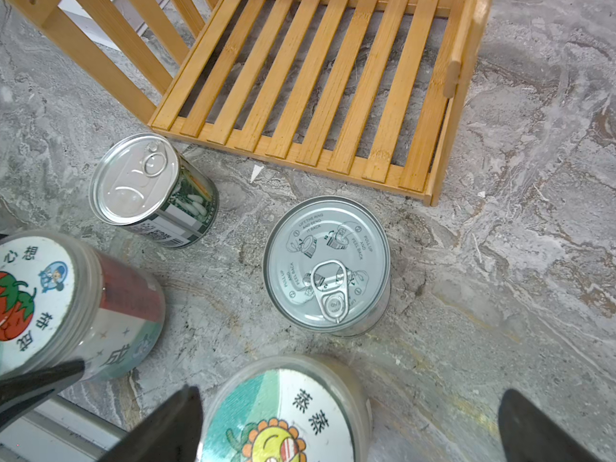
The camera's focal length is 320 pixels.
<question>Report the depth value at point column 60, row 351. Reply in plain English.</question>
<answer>Roughly 20.3cm from the viewpoint.</answer>
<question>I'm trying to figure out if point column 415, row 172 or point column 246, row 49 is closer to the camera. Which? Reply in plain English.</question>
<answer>Point column 415, row 172 is closer.</answer>
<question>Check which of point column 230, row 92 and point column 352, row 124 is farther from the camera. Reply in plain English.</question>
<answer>That would be point column 230, row 92.</answer>
